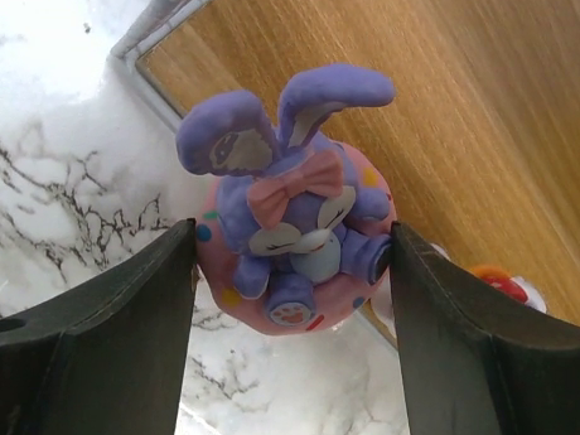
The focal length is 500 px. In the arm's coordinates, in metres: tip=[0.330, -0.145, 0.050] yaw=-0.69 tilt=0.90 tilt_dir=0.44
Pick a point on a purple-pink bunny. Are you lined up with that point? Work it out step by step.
Purple-pink bunny: pixel (289, 192)
Where the gripper would land, going straight down: (294, 235)
Offset right in the image: about -0.014 m
Offset up in the image: about 0.017 m
Image right, in the arm's axes = (cos(yaw), sin(yaw)) = (cos(-0.69), sin(-0.69)) = (0.771, -0.637)
Image up, in the arm's axes = (-sin(yaw), cos(yaw)) = (0.637, 0.771)
Move = offset right * image right + offset up * image up = -0.014 * (0.771, -0.637) + 0.017 * (0.637, 0.771) = (0.000, 0.022) m
Target = tip + move = (0.330, -0.145) + (0.000, 0.022) = (0.330, -0.123) m
Length of the move = sqrt(0.000^2 + 0.022^2) = 0.022 m
Lined up (within 0.02 m)? 0.022 >= 0.02, so no
